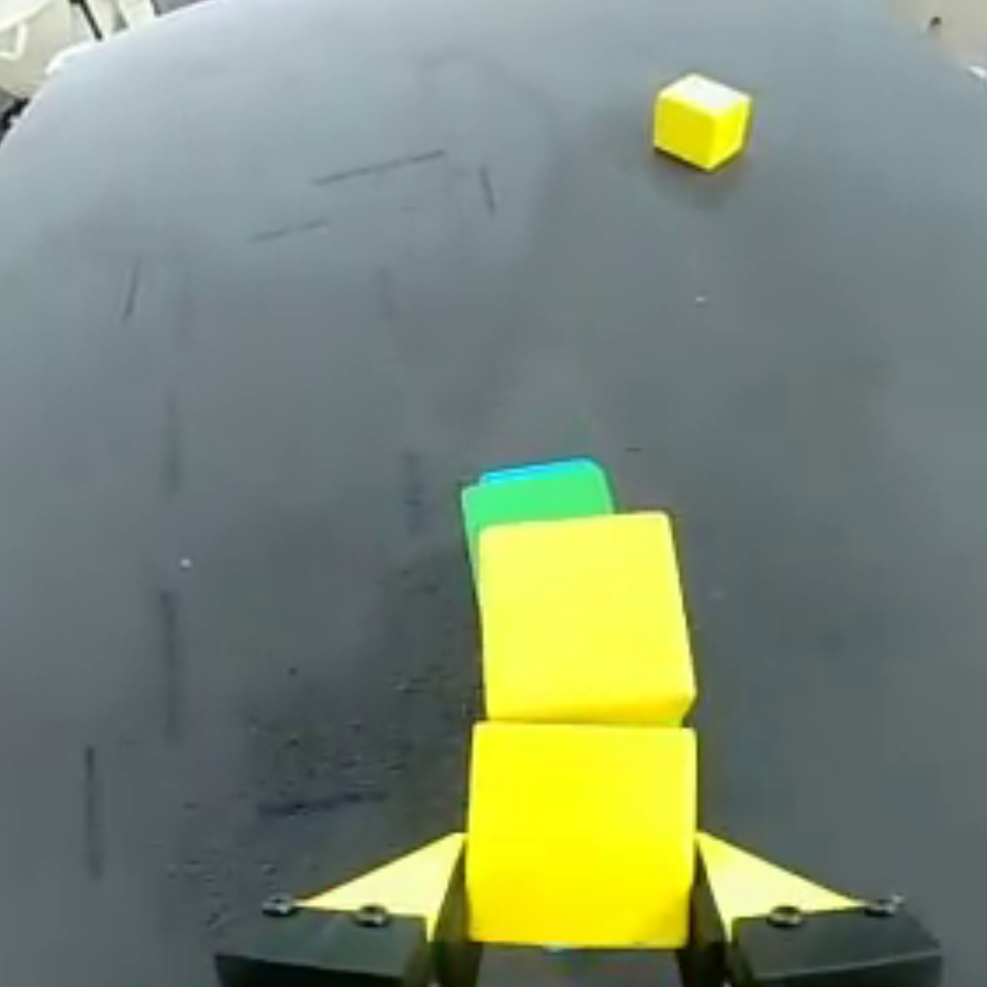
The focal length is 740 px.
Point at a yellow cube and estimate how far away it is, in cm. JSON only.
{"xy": [579, 831], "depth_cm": 9.7}
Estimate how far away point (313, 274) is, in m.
0.265
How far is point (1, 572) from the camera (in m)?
0.210
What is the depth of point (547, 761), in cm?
9.9
